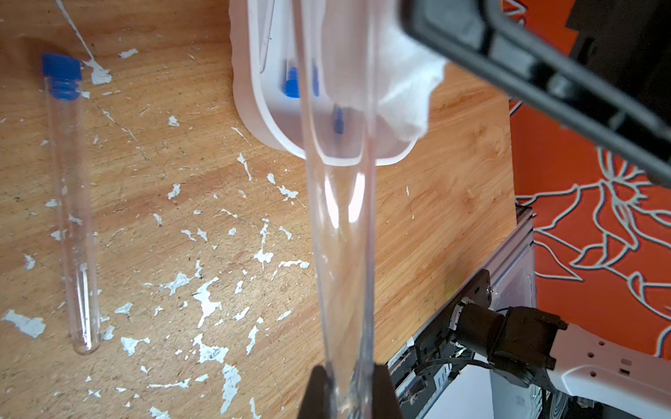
Query: Guess how far pixel (628,380) is from the lens.
[A] 312mm [B] 146mm
Result: A
Query: I'm trying to figure out how much farther back pixel (568,262) is than pixel (154,222). Any idea?
[A] 400mm [B] 857mm [C] 87mm [D] 187mm
Result: A
Query: Find the depth of pixel (294,309).
[A] 295mm [B] 148mm [C] 1174mm [D] 589mm
Result: A
